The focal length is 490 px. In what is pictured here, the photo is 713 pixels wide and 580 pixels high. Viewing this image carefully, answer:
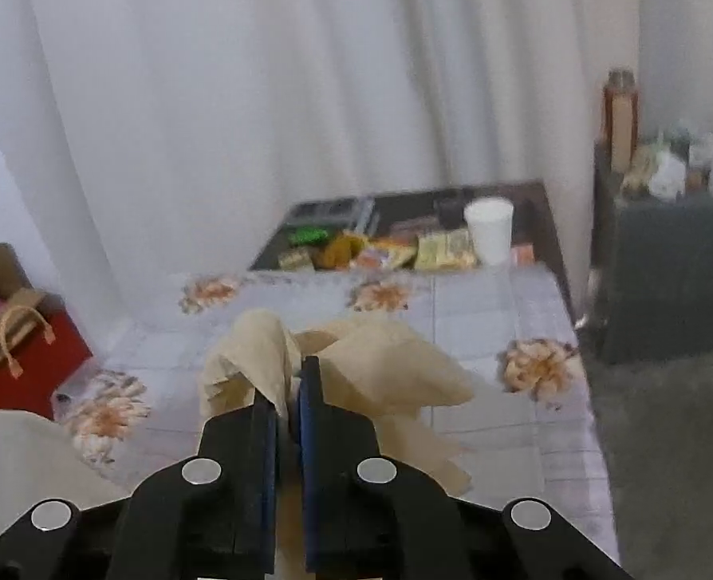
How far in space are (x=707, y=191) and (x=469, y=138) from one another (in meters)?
0.513

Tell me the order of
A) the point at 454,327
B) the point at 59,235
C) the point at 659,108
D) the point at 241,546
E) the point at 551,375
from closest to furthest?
1. the point at 241,546
2. the point at 551,375
3. the point at 454,327
4. the point at 659,108
5. the point at 59,235

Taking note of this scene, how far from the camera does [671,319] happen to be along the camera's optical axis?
35.44 inches

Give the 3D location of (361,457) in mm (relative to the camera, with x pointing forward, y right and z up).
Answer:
(89, 1, -32)

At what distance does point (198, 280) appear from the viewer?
773 millimetres

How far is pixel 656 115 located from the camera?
927 millimetres

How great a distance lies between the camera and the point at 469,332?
537mm

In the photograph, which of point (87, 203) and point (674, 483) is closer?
point (674, 483)

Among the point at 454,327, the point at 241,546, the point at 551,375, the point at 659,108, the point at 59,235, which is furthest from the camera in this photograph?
the point at 59,235

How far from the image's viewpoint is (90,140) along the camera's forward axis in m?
1.077

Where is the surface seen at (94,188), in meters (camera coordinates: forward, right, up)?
(1.151, -0.696, 0.267)

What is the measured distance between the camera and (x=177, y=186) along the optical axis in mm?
1088

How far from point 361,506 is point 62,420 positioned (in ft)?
1.977

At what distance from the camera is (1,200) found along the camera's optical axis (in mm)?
1051

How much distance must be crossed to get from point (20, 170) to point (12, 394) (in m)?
0.611

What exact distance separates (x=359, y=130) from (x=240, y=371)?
3.109ft

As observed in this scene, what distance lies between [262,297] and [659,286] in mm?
782

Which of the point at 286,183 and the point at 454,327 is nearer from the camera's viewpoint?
the point at 454,327

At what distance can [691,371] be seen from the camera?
0.900 metres

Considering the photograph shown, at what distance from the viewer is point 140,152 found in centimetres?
106.2

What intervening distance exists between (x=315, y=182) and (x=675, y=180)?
765 millimetres

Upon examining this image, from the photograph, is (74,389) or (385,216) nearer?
(385,216)

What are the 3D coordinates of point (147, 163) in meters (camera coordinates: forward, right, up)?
(1.074, -0.499, 0.303)
